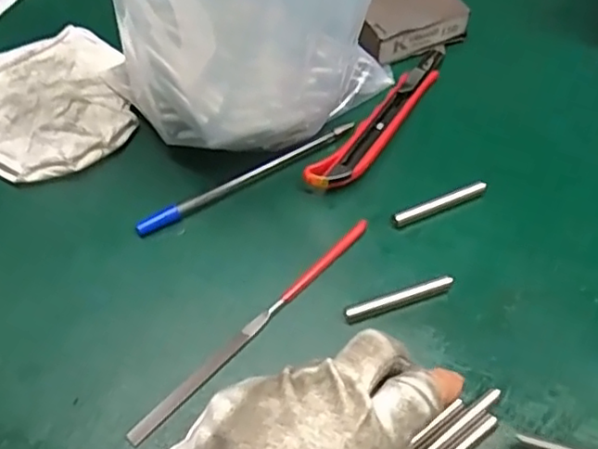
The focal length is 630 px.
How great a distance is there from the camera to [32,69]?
425 mm

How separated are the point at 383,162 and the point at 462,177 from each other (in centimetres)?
4.8

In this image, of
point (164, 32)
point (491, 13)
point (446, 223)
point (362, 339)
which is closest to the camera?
point (362, 339)

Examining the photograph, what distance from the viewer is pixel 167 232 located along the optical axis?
356mm

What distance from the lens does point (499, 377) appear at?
30.2 centimetres

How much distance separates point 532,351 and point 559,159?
138mm

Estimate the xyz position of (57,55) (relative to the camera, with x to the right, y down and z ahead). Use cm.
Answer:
(-16.1, -11.2, 42.9)

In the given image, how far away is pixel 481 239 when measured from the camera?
349mm

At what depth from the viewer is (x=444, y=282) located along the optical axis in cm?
32.4

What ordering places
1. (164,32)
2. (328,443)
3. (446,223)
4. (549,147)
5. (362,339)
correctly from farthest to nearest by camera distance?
(549,147) > (446,223) > (164,32) > (362,339) > (328,443)

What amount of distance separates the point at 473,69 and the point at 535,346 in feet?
0.706

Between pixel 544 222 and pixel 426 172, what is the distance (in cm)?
7.4

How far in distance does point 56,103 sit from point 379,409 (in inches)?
10.99

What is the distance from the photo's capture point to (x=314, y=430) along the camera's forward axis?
22.8cm

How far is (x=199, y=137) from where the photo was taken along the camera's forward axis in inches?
14.07

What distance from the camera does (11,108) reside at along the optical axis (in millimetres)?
405

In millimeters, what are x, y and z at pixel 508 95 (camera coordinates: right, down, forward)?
(144, -89, 429)

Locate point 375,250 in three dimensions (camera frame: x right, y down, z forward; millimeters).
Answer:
(41, 14, 344)

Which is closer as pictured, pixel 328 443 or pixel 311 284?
pixel 328 443

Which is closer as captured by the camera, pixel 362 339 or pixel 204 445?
pixel 204 445

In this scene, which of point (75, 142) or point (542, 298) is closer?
point (542, 298)

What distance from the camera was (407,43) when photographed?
0.421 m

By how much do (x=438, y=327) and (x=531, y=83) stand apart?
0.212 meters
